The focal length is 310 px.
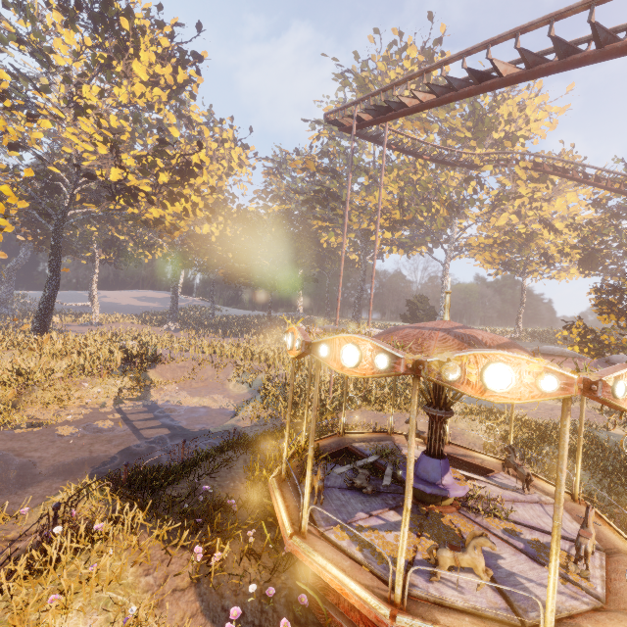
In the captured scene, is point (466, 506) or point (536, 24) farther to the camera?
point (536, 24)

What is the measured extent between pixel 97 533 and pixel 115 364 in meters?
16.8

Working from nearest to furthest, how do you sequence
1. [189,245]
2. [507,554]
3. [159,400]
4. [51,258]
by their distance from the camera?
[507,554] → [159,400] → [51,258] → [189,245]

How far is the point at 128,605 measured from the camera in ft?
16.9

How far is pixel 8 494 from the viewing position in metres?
9.02

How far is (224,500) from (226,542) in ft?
4.29

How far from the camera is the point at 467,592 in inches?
197

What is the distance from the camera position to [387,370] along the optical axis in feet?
15.0

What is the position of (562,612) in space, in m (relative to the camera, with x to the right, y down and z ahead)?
(3.78, 4.54, 4.76)

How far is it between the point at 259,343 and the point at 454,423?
1102 inches

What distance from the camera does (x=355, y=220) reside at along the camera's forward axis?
142 feet

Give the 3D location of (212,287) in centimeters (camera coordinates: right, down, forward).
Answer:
(-1930, -494, 5966)

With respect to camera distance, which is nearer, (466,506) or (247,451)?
(466,506)

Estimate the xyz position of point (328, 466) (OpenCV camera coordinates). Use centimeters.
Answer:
(43, 430, 880)

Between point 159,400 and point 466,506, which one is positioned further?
point 159,400

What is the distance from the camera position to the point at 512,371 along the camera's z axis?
13.0 feet

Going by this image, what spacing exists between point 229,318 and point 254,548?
55743 mm

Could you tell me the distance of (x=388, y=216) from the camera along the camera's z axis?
4228 cm

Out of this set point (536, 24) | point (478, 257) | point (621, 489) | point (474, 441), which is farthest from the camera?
point (478, 257)

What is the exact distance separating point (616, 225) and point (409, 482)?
128 feet

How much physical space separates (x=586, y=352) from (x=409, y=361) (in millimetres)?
16848

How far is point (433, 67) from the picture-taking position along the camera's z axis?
11.8 meters

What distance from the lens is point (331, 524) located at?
635 cm
